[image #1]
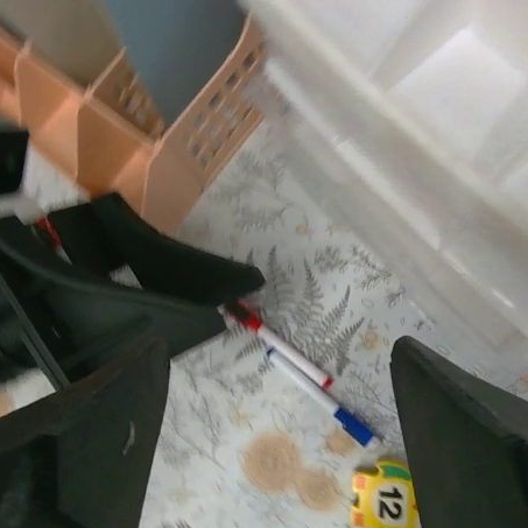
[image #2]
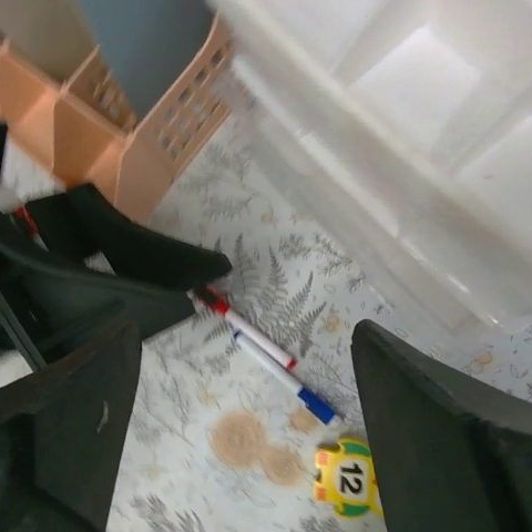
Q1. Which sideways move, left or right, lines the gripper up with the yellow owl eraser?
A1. right

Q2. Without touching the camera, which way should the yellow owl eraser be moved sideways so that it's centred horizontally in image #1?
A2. left

